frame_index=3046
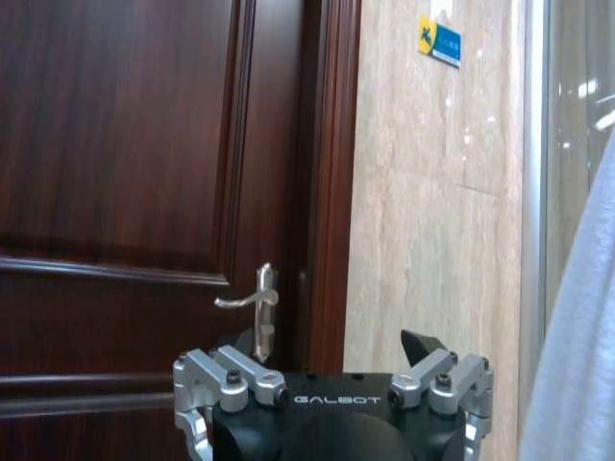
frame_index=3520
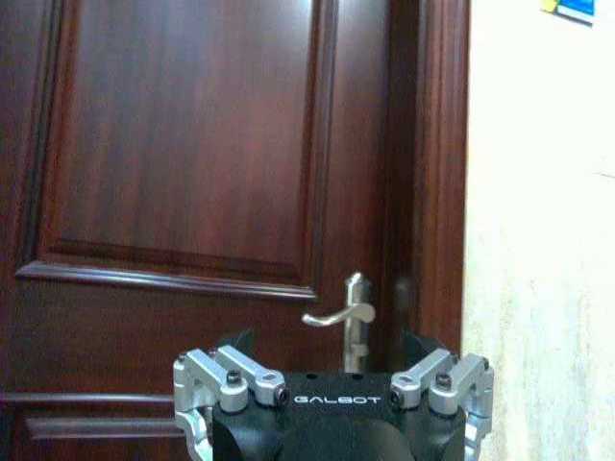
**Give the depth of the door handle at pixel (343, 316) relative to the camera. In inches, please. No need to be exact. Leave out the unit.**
19

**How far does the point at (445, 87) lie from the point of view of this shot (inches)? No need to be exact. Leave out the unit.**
19

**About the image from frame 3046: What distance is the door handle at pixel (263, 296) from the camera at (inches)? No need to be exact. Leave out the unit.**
23

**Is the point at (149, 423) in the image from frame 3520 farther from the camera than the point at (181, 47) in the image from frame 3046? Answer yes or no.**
no

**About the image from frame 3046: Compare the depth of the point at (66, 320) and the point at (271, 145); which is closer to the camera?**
point at (66, 320)

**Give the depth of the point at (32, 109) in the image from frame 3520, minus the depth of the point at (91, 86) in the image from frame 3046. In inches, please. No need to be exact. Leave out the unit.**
-3

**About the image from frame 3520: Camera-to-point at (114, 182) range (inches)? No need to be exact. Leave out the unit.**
18

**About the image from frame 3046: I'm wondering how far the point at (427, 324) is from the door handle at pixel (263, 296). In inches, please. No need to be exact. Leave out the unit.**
13

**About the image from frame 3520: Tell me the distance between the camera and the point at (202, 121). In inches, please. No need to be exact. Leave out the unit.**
20

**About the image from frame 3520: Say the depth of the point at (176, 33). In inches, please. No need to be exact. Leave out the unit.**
20

